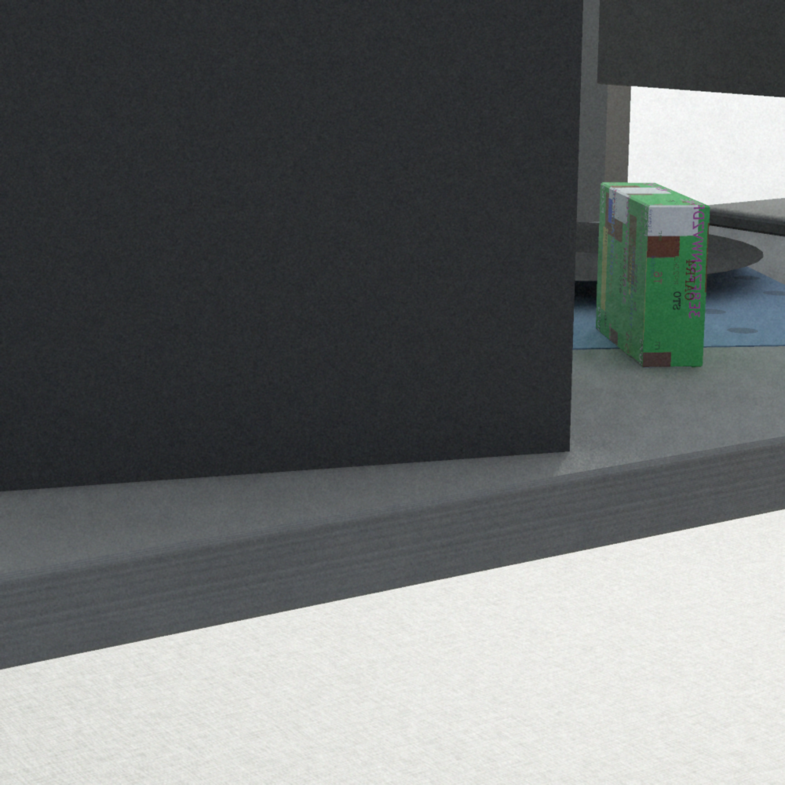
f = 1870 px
[request] Let me know the depth of the box at (652, 273). Answer in mm.
[reply] 816
[request] Who's closer to the camera, the spot at (436, 449) or the spot at (671, 75)?
[reply] spot at (436, 449)
[request] I want to know how far the spot at (586, 97) is from the camera. Answer in mm.
[reply] 3101
[request] What's the depth to the spot at (43, 148)? Answer in mm.
[reply] 601
[request] Identify the one closer to the camera: the spot at (302, 348) or the spot at (660, 676).
[reply] spot at (302, 348)
[request] Can you tell how far the spot at (404, 270) is from the camera? Answer in mm.
[reply] 646
[request] how far apart the box at (652, 273) and the spot at (302, 348)
Answer in mm.
[reply] 229
